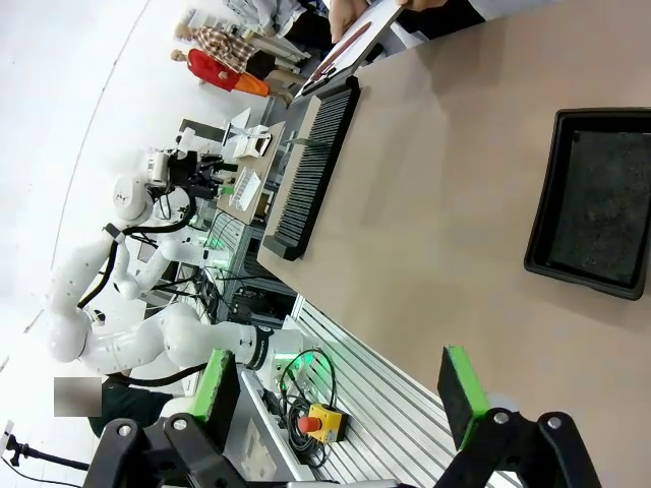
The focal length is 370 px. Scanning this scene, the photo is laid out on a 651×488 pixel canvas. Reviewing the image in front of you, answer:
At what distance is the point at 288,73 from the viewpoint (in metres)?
4.086

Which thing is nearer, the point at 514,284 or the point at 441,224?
the point at 514,284

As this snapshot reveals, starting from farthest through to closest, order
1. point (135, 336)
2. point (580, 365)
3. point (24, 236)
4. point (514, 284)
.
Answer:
1. point (24, 236)
2. point (135, 336)
3. point (514, 284)
4. point (580, 365)

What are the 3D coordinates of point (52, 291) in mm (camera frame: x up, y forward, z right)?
(-98, 716, -674)

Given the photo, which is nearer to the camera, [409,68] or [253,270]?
[409,68]

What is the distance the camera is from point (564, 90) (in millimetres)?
361

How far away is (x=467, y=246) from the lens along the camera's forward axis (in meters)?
0.459

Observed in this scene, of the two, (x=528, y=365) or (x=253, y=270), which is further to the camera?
(x=253, y=270)

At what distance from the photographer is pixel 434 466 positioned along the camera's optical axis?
55.7cm

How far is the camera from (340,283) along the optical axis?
0.705 meters

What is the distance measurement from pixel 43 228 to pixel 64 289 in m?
4.659

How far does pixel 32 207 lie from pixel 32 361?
2.058 metres

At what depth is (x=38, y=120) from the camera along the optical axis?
3505mm

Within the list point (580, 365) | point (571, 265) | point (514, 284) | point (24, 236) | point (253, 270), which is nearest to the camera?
point (580, 365)

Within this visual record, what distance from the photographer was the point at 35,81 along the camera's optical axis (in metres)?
3.293

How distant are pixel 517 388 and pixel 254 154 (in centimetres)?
206.9

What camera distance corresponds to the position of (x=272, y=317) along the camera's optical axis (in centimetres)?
246.0

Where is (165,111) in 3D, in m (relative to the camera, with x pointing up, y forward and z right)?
(1.905, 4.393, -2.199)

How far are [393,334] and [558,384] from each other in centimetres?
27.5

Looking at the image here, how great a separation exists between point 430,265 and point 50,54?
535.5cm

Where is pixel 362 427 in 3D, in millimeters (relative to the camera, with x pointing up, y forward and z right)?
(-394, 751, 80)

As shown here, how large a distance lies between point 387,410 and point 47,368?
4522mm

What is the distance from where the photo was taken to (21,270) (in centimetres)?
393.7
